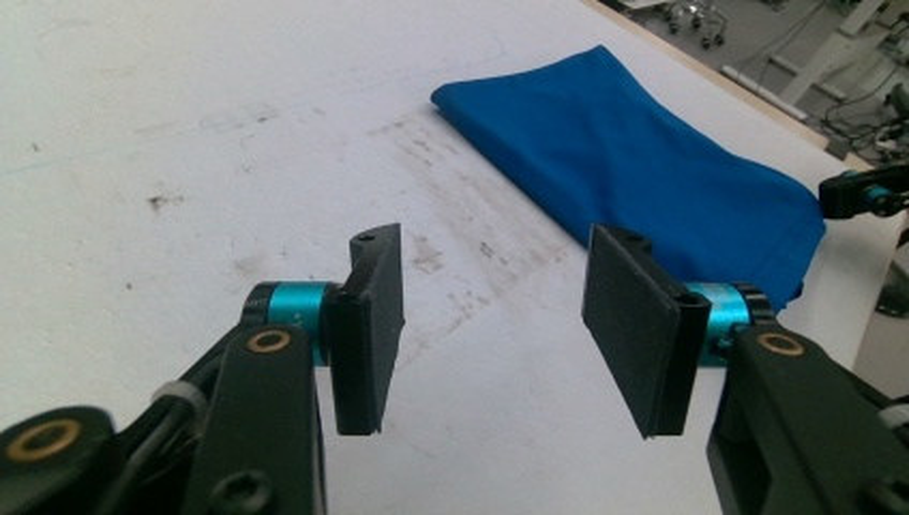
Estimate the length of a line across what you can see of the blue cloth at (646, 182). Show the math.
Actual size ~ 22.9 cm
Edges: (494, 77), (799, 288)
Size in the image = sqrt((799 - 494)**2 + (288 - 77)**2) = 371 px
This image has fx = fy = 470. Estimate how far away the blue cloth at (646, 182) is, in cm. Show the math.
Distance = focal length * actual size / size in the image = 470 * 22.9 / 371 = 29.0 cm
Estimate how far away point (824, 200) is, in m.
0.306
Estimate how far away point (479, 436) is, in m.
0.162
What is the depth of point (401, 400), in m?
0.164
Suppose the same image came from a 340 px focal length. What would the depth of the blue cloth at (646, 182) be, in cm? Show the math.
Distance = focal length * actual size / size in the image = 340 * 22.9 / 371 = 21.0 cm
